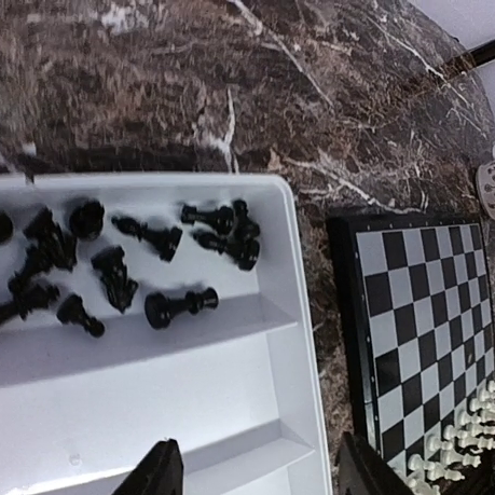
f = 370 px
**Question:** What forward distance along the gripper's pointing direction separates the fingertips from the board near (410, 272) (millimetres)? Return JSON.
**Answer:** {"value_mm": 211}

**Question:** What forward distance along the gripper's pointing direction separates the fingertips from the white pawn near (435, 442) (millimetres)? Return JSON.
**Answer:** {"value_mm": 137}

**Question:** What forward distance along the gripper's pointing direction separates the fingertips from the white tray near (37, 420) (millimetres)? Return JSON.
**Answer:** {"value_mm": 41}

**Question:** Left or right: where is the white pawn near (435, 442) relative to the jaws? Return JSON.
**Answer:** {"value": "right"}

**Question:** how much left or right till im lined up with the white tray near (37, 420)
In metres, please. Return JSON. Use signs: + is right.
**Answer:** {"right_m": -0.108}

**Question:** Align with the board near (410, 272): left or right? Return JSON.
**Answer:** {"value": "right"}

